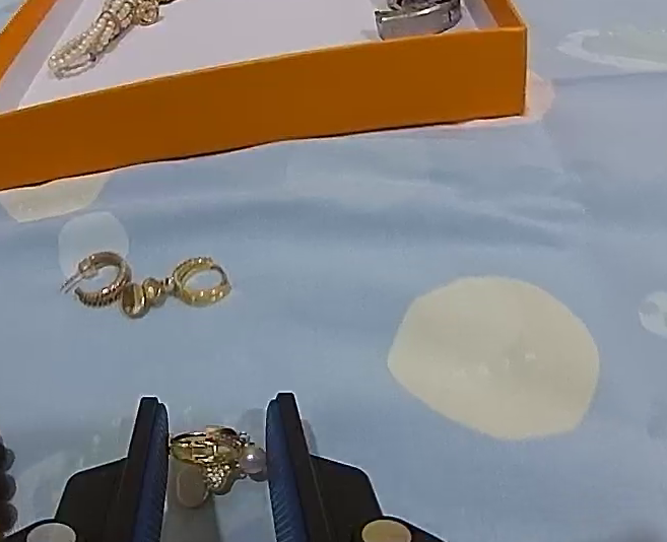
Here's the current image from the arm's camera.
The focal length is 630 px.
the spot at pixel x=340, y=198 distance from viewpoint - 18.0 cm.
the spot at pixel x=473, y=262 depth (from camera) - 16.0 cm.
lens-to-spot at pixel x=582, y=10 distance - 23.7 cm.
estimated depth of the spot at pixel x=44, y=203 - 20.2 cm.
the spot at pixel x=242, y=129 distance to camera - 19.6 cm.
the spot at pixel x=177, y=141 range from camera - 19.9 cm.
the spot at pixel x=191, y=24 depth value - 27.7 cm.
